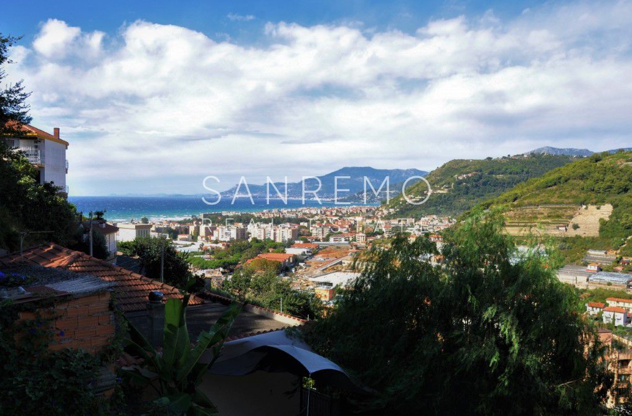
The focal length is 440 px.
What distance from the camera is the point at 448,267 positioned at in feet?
20.4

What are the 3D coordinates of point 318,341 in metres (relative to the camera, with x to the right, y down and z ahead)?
(0.04, 2.06, 6.77)

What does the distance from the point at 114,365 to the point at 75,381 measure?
0.51 m

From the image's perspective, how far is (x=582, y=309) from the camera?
5897 mm

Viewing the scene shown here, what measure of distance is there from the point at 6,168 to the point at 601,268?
5056 centimetres

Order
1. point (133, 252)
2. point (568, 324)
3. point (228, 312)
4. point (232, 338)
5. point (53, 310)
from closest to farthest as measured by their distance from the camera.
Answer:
point (53, 310) → point (228, 312) → point (568, 324) → point (232, 338) → point (133, 252)

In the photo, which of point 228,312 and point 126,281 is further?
point 126,281

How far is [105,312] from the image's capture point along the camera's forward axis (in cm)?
341

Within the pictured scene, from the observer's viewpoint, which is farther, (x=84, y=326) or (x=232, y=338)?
(x=232, y=338)

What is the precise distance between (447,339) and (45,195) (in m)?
14.7

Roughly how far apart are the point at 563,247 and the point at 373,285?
284 centimetres

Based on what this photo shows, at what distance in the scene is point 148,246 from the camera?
17.1 m

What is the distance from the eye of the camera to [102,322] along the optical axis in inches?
133

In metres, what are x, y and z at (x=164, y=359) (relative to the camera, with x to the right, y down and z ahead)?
(-1.42, 1.42, 4.13)

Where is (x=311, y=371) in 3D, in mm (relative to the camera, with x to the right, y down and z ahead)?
(-45, 1684, 4528)

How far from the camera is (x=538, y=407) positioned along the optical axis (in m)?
5.16

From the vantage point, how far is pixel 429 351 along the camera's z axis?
17.6 ft

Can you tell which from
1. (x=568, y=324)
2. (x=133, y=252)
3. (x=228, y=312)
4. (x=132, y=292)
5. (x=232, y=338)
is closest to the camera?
(x=228, y=312)

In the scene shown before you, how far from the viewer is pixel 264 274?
67.3 feet

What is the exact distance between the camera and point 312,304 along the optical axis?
15079 millimetres

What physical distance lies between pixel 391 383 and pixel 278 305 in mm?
9890

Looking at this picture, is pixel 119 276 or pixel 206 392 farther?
pixel 119 276

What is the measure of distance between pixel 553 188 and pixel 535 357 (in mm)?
76942
